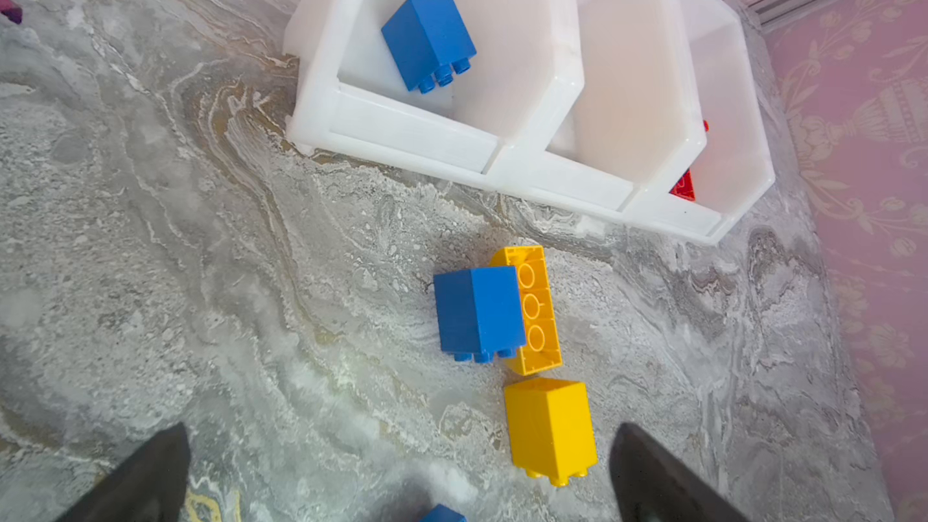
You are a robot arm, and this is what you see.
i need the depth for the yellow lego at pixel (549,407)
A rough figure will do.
About 9 inches.
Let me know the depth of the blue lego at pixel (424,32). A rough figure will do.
About 9 inches.
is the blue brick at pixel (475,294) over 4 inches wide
No.
